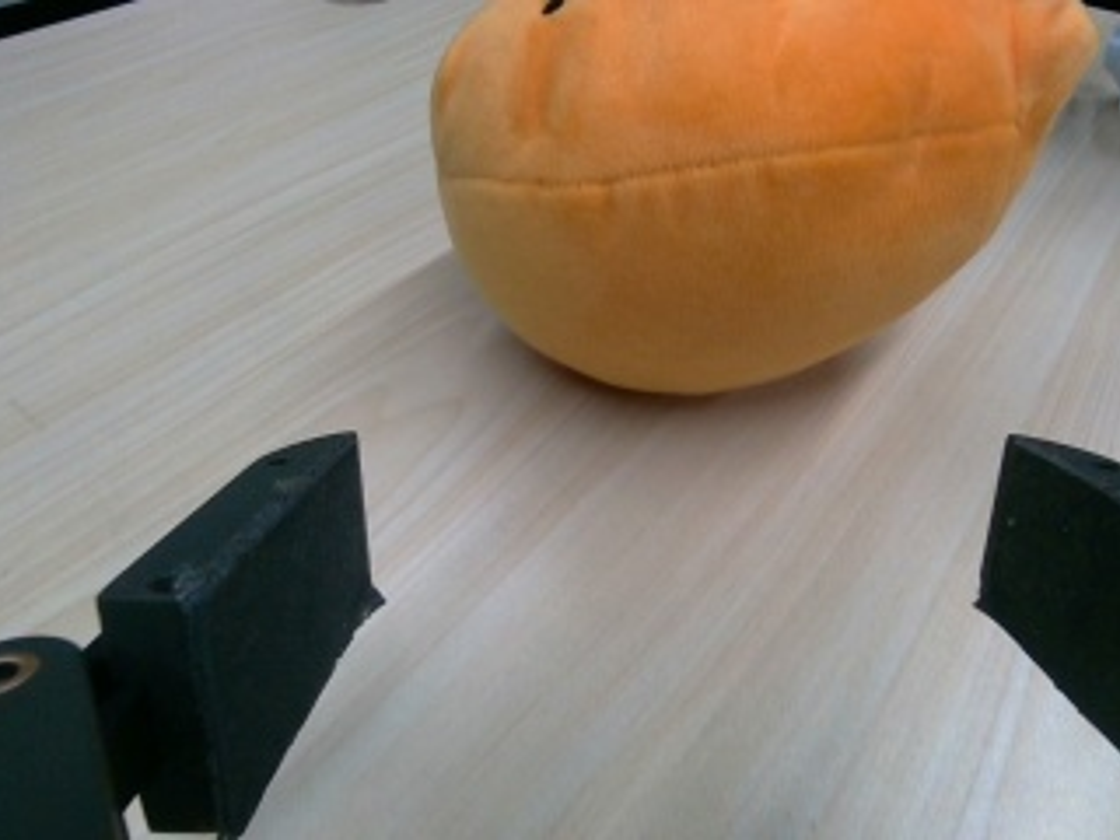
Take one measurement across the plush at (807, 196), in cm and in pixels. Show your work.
Real span: about 12.5 cm
Endpoints: (442, 196), (1013, 196)
Span in the image = 1013 - 442 = 571 px
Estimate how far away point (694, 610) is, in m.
0.171
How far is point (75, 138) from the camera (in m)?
0.317
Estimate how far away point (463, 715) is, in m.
0.155
